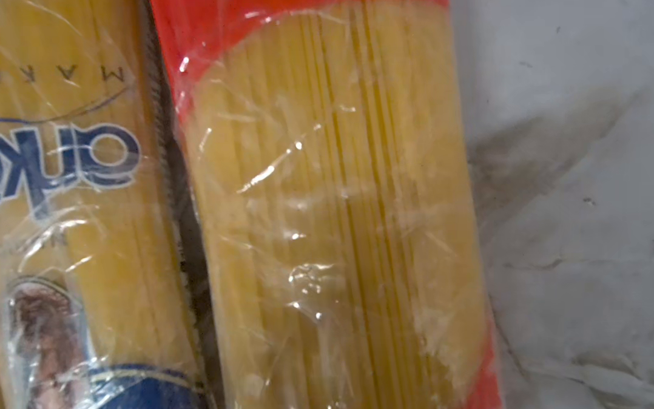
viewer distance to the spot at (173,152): 142 mm
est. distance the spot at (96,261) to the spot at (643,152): 165 mm
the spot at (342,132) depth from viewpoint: 106 mm
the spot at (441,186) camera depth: 106 mm
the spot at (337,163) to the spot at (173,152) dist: 64 mm
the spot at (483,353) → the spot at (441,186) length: 46 mm
